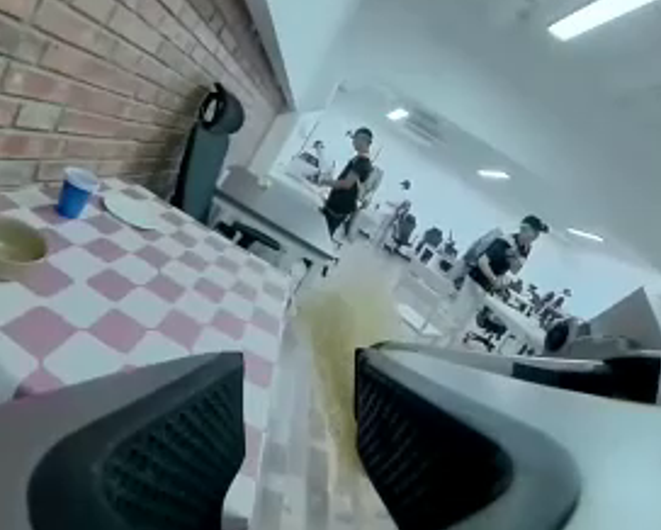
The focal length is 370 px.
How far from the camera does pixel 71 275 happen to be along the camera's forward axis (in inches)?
20.07

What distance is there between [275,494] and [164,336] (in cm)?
110.0

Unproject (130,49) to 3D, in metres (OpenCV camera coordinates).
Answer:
(-0.454, -0.470, 0.658)

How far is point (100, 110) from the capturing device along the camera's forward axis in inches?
27.61

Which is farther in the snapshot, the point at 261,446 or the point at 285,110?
the point at 285,110

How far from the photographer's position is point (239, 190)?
6.338ft

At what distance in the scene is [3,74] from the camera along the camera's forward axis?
1.263ft

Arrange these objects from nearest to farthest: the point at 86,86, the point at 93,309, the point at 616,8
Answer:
the point at 93,309, the point at 86,86, the point at 616,8

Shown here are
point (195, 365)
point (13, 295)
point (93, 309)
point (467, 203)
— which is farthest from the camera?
point (467, 203)

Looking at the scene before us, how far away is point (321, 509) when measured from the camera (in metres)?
1.394

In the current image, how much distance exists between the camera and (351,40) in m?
3.329

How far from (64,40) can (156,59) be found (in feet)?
1.197

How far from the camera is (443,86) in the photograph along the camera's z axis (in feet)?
11.391

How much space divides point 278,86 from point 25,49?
7.601ft

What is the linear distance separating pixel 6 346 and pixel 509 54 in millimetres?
4114

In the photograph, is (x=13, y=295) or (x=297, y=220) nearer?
(x=13, y=295)

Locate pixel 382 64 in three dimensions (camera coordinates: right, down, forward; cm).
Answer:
(58.7, -207.2, 345.6)

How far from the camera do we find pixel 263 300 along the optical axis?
34.84 inches

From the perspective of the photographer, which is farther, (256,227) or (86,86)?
(256,227)

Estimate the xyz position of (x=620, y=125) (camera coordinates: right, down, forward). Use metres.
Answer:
(3.141, -1.309, 3.221)

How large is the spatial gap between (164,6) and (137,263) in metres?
0.601

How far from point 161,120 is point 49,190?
1.651ft

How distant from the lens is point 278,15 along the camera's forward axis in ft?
3.411
